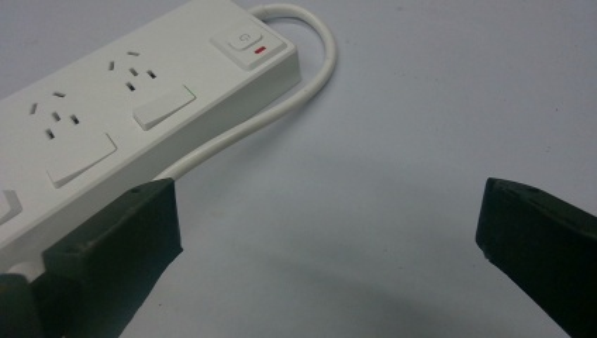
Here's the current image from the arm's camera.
> What's the distance from my viewpoint to the point at [128, 238] in cm?
6.9
> What's the distance from my viewpoint to the point at [487, 127] in cm?
16.7
> What's the distance from my viewpoint to the point at [573, 64] in cm?
18.6
> What's the distance from my viewpoint to the point at [411, 159] in cm?
15.9
> What's the distance from my viewpoint to the point at [58, 104] in cm?
16.0
> What's the distance from my viewpoint to the point at [179, 262] in cm?
13.9
